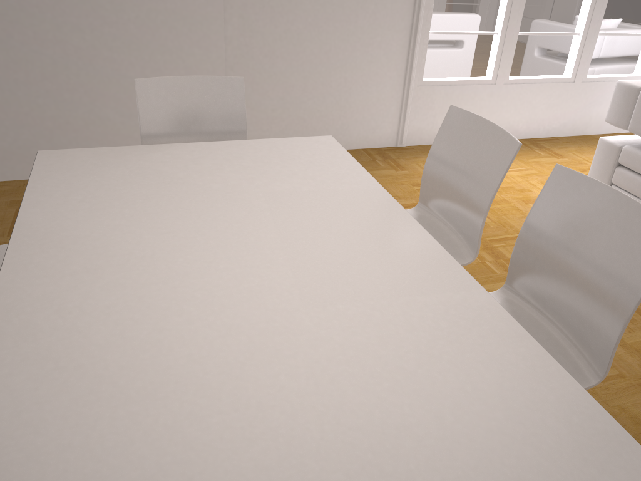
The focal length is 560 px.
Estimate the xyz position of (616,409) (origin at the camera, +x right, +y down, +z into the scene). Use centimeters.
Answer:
(112, 68, 210)

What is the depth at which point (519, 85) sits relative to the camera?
466 cm

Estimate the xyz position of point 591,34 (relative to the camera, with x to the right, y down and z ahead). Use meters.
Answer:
(2.27, -1.63, 4.65)

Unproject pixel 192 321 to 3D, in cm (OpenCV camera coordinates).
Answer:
(-30, 21, 128)

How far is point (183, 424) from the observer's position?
102cm

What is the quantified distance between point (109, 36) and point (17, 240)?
2.21 metres

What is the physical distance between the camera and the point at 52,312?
1279 millimetres

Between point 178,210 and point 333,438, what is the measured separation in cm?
100

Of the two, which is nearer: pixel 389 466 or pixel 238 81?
pixel 389 466

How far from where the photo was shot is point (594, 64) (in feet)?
15.9

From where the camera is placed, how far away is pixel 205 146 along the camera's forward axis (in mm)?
2284

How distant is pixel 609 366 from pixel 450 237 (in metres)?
0.85

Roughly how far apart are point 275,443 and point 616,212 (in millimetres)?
1169

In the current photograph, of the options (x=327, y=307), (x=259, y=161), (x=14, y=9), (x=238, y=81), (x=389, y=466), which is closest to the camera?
(x=389, y=466)

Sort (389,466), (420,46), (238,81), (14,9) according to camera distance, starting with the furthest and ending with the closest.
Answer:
(420,46) → (14,9) → (238,81) → (389,466)

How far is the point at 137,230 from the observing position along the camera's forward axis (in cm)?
164

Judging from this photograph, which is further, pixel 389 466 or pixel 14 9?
pixel 14 9

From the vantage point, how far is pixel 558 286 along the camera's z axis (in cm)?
172

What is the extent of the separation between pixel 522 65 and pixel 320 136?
9.53ft

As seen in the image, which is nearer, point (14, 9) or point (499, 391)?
point (499, 391)

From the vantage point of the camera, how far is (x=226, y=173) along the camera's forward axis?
2.05m

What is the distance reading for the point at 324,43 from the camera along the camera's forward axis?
156 inches

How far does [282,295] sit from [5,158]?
114 inches
